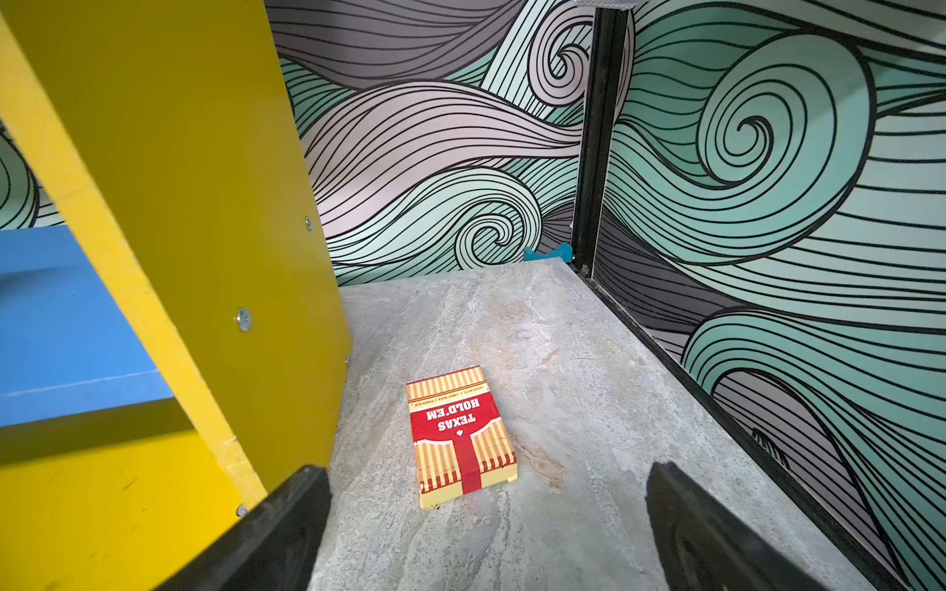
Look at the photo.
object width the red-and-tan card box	64mm
